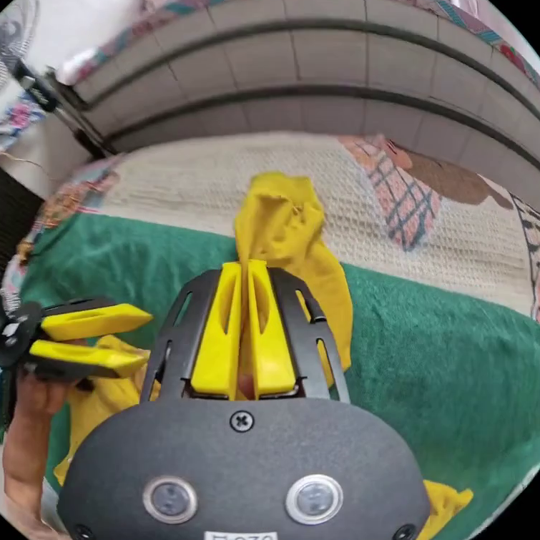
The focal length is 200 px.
Input: distance camera point 352,360
Answer in millimetres.
Output: 140
Input: Compute the norm of the vector from point 89,212 to point 332,430. Answer in millimetres.
Output: 489
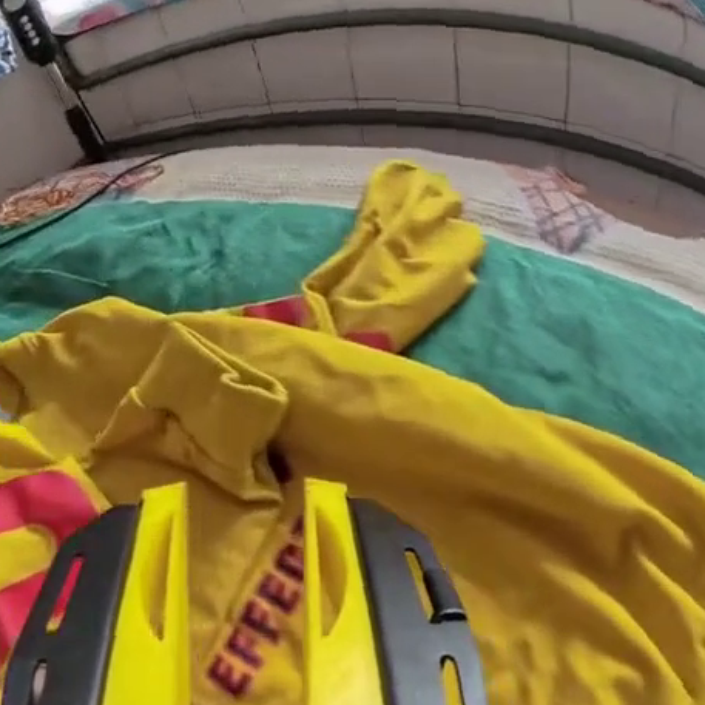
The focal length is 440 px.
Input: distance camera point 343,300
Answer in millimetres.
Output: 422
Input: Compute the norm of the vector from point 273,246 to point 312,136. Answer in millimetres.
Output: 1043
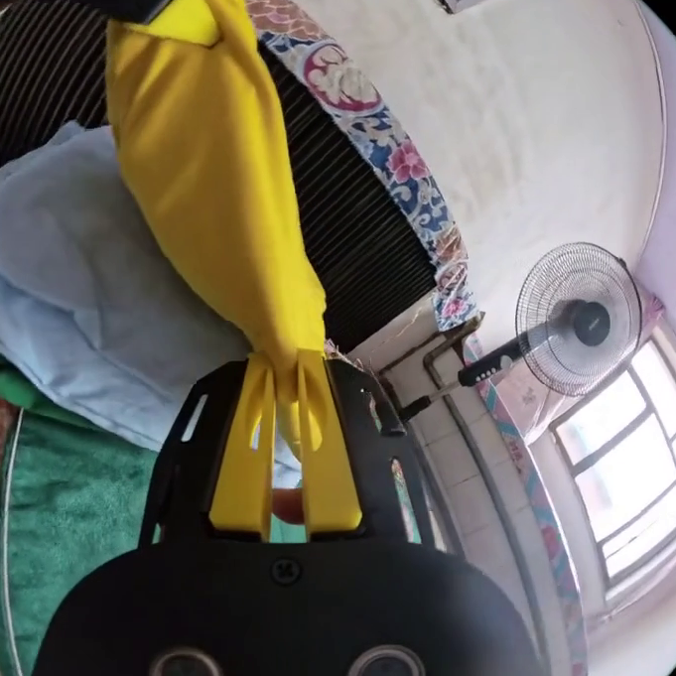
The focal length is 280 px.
Input: distance camera point 202,495
Answer in millimetres.
Output: 58
Input: Compute the norm of the vector from point 543,342 to point 476,528. Answer in millimetres.
Output: 991
